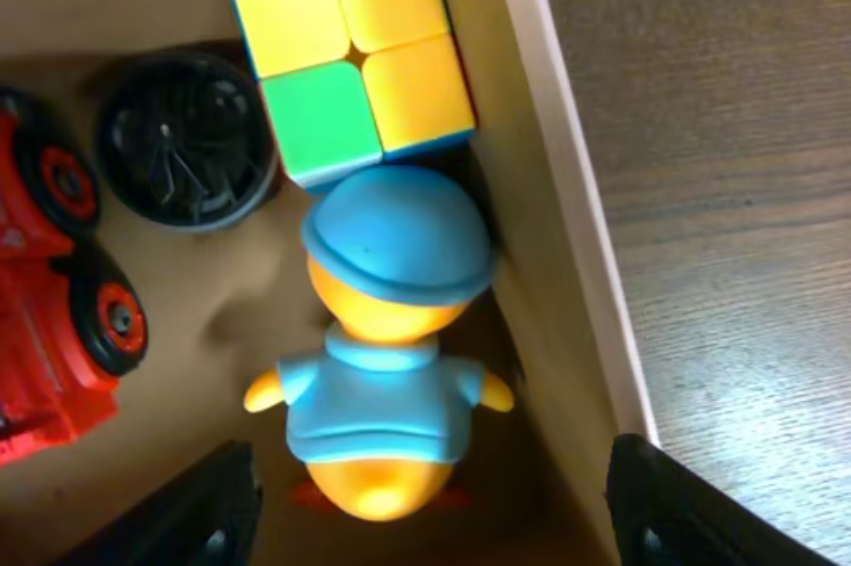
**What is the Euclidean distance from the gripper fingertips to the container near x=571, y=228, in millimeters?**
50

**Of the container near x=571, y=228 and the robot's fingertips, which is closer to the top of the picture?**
the container near x=571, y=228

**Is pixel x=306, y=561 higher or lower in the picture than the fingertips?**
lower

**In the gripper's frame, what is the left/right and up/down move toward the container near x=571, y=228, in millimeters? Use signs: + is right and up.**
26, 37

